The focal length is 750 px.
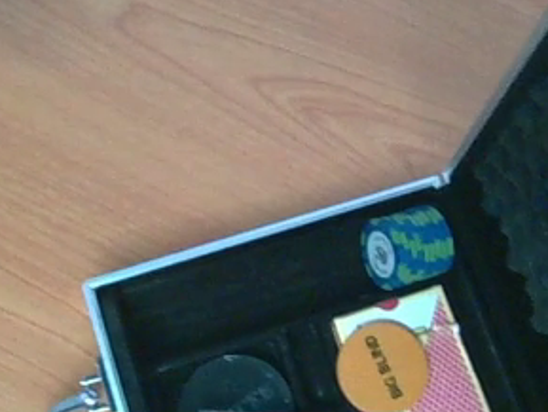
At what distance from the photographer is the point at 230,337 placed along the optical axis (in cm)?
39.6

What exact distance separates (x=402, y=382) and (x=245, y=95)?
19.4 cm

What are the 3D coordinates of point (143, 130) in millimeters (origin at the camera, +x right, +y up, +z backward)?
(-77, 44, -441)

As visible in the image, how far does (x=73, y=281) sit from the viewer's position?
40.7cm

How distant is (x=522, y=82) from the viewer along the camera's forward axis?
11.63 inches

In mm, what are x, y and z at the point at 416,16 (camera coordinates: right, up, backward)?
(94, 125, -495)

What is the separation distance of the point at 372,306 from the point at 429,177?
0.083 m

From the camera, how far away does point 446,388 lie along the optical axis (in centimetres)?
39.1

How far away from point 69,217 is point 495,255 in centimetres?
23.6

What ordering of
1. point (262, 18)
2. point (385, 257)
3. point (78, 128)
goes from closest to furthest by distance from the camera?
point (385, 257)
point (78, 128)
point (262, 18)

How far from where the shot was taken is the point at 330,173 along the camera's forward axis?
45.0 cm

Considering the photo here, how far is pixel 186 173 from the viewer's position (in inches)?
17.18

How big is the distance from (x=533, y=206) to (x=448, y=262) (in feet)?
0.224

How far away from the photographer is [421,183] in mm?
420

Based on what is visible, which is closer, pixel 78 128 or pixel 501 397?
pixel 501 397

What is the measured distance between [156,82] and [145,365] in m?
0.172

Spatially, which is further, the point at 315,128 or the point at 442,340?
the point at 315,128

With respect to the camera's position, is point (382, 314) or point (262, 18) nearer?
point (382, 314)

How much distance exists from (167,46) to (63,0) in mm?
69

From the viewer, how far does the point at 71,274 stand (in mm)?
408

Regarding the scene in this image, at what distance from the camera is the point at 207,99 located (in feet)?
1.486

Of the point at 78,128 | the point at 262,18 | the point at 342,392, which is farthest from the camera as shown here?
the point at 262,18

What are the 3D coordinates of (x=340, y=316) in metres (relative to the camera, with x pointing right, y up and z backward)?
(0.036, -0.060, -0.400)
